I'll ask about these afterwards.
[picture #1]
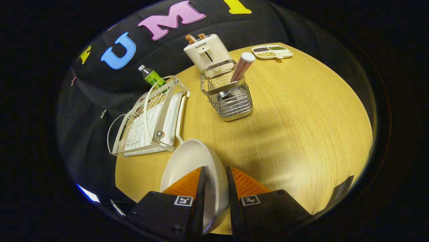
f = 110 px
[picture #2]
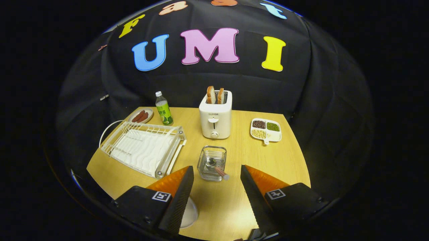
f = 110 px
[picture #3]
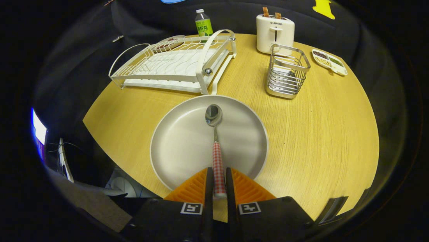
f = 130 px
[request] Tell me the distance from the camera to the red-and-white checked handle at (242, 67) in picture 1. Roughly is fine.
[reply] about 4 inches
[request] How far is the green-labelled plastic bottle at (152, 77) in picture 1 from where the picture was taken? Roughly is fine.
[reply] about 14 inches
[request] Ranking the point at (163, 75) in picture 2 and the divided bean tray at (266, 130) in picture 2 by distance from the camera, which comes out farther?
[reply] the point at (163, 75) in picture 2
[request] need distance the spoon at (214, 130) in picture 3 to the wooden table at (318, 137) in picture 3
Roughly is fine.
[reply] about 7 inches
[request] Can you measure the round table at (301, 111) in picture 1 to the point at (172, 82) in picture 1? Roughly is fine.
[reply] about 14 inches
